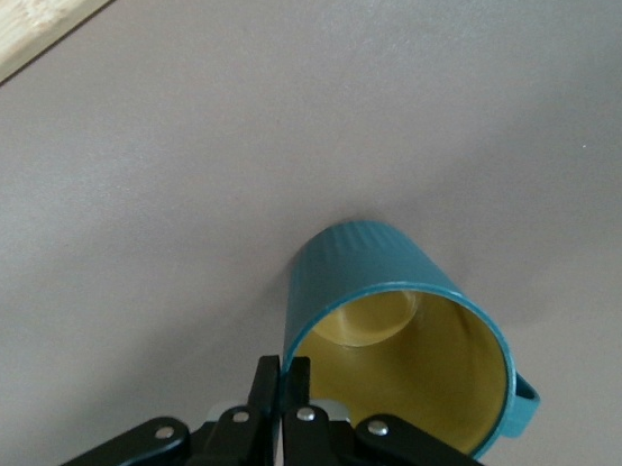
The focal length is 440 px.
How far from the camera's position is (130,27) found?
205mm

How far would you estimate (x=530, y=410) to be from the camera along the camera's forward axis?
0.163 m

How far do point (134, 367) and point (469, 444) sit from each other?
18.5cm

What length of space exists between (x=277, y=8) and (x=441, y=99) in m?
0.091

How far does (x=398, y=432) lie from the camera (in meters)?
0.108

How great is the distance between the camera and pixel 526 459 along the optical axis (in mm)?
270

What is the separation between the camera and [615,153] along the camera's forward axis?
0.219 metres

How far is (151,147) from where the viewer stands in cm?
22.0

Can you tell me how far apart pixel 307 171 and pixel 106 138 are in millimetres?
103

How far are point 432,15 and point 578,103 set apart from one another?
0.086 meters

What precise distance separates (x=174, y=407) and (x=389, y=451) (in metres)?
0.191

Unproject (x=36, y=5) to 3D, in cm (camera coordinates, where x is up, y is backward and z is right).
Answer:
(10.3, -19.3, -12.4)

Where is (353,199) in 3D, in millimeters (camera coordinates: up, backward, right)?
(18, -227, 22)

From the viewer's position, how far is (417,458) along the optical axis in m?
0.098

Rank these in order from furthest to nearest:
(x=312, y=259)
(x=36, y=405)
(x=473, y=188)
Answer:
(x=36, y=405)
(x=473, y=188)
(x=312, y=259)

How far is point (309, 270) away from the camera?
0.620 ft

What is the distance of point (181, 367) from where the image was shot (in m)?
0.251

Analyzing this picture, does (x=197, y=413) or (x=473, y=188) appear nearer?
(x=473, y=188)

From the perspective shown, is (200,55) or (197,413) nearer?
(200,55)

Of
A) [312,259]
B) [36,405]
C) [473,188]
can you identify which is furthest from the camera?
[36,405]

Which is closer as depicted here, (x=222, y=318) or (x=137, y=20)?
(x=137, y=20)

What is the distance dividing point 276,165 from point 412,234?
0.080 meters

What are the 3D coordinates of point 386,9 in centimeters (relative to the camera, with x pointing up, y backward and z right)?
(10.7, -20.3, 3.6)
